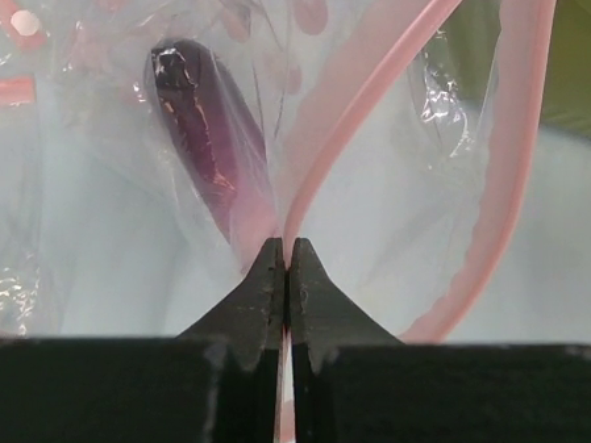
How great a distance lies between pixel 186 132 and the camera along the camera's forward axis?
314 mm

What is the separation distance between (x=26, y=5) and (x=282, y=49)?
6.37 inches

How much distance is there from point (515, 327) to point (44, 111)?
1.150 feet

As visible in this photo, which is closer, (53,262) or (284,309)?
(284,309)

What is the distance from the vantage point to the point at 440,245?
376 millimetres

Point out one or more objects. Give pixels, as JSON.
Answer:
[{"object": "purple eggplant", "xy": [204, 134]}, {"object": "clear zip-top bag", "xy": [382, 188]}]

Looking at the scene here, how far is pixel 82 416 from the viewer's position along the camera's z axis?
32 mm

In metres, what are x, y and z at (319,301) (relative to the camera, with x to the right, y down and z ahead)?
(0.004, 0.015, 0.098)

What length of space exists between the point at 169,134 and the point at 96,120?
4.6 centimetres

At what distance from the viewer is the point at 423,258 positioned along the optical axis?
37.2 centimetres

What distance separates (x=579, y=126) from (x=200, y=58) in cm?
28.0

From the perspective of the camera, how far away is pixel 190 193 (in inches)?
12.70

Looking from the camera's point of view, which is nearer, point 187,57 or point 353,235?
point 187,57

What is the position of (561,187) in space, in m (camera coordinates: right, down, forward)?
(0.205, -0.027, 0.396)

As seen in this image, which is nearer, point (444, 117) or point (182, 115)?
point (182, 115)

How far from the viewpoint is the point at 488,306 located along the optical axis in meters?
0.373

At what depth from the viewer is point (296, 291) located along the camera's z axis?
10.5 centimetres

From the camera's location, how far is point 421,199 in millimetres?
377
